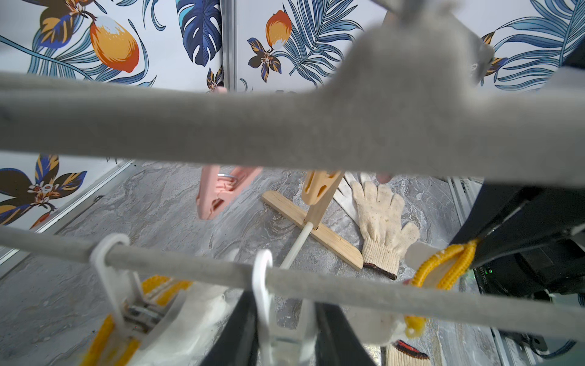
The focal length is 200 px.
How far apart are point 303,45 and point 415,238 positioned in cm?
53.1

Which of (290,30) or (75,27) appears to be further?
(290,30)

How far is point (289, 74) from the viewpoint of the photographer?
0.630 m

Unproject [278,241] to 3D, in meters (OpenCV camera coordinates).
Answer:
(-0.019, 0.116, 0.372)

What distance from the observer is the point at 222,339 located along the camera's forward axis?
0.202 feet

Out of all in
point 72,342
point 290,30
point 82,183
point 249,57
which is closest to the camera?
point 72,342

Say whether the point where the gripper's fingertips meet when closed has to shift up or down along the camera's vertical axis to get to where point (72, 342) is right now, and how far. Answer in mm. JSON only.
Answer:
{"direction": "down", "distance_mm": 137}

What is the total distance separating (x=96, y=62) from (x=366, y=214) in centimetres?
54.6

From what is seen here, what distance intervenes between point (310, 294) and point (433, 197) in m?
0.596

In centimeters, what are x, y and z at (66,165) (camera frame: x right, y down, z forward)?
(-37.4, -1.1, 34.4)

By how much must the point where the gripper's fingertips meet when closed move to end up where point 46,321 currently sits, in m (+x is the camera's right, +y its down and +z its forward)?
(-0.293, 0.118, 0.153)

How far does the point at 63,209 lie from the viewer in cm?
33.7

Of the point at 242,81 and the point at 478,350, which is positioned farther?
the point at 242,81

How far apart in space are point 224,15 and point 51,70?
42.2cm

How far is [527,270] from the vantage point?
355mm

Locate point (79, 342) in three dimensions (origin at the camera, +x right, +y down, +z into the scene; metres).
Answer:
(-0.248, 0.188, 0.242)

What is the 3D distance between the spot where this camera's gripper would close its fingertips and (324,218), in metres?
0.342

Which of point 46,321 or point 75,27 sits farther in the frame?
point 75,27

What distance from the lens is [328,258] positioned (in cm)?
37.1

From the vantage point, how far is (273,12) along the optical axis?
0.543 meters

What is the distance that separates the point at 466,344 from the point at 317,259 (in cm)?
25.9

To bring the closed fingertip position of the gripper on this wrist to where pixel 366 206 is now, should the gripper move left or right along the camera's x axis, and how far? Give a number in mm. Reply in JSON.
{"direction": "right", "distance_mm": 173}

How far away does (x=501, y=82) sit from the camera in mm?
478

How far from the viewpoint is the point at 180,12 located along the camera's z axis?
444mm

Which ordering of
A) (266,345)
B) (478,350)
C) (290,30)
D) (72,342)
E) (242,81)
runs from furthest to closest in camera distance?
(242,81) → (290,30) → (478,350) → (72,342) → (266,345)

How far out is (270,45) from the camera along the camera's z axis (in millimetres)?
599

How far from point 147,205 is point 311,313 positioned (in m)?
0.391
